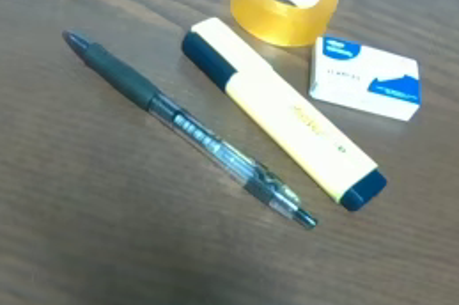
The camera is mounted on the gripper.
Tell me the width of the yellow highlighter near (311, 139) in the real world. Answer in a sentence. I'd put it at 2.3 cm.
What's your best estimate of how long the yellow highlighter near (311, 139) is? Answer in a sentence. That's around 11.6 cm.
Could you estimate how far the black pen near (133, 86) is from the camera? Tell me briefly. Depth: 25.5 cm.
